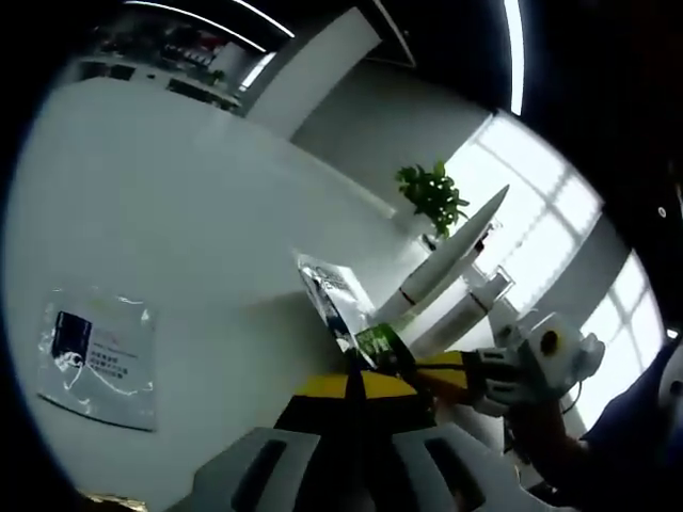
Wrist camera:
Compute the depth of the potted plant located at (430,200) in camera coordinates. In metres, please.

about 0.858 metres

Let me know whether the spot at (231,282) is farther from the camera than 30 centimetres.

no

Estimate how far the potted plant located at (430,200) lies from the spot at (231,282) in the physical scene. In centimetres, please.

about 88.2 centimetres

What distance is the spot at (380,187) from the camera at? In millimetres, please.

about 2350 millimetres

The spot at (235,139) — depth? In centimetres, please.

about 37.8 centimetres

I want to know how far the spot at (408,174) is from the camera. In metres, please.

about 0.940 metres

